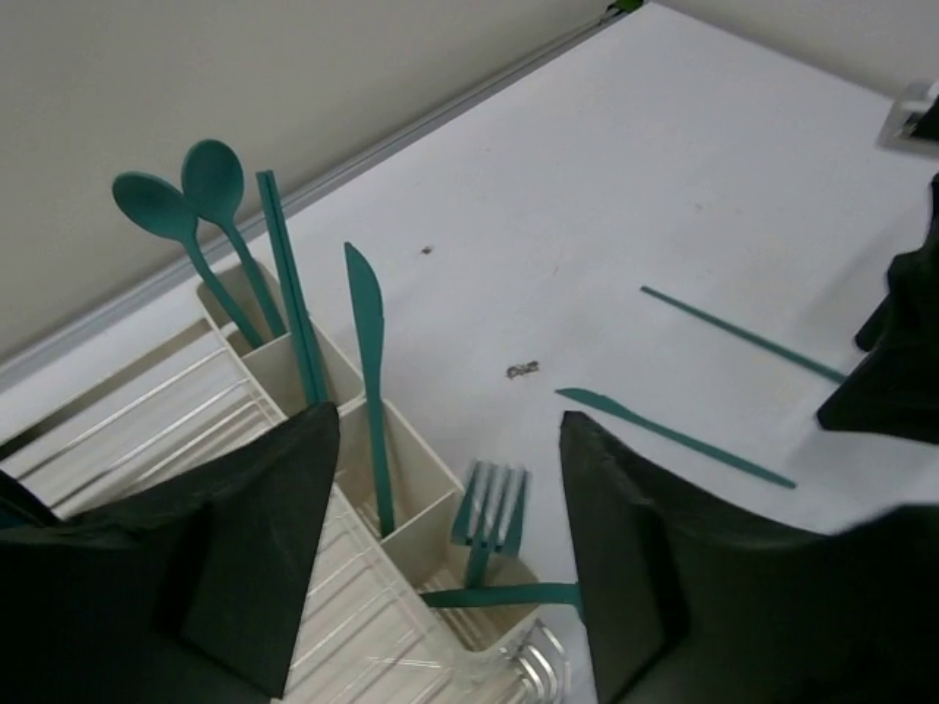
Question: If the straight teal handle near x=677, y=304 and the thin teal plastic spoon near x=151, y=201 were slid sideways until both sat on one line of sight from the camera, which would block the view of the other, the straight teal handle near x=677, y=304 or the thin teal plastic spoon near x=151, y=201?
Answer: the thin teal plastic spoon

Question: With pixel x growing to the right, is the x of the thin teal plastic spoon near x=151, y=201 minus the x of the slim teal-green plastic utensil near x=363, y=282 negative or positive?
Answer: negative

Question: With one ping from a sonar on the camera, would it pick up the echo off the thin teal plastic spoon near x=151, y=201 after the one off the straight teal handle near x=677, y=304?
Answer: no

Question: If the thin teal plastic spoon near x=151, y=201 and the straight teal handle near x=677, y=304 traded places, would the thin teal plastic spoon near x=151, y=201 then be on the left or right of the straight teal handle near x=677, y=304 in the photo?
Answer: right

